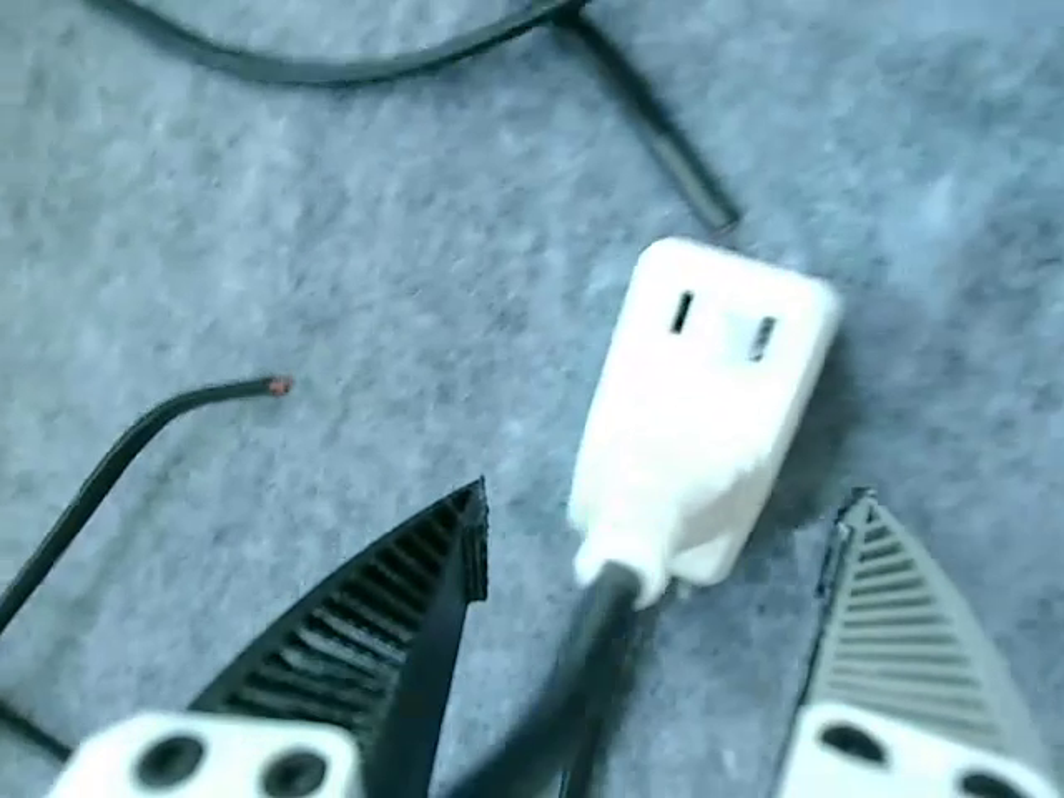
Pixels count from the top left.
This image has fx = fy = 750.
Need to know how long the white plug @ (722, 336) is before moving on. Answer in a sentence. I'd say 5.0 cm.
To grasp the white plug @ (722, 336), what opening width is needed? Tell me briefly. About 3.0 cm.
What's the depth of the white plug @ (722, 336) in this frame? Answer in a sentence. It's about 11.3 cm away.
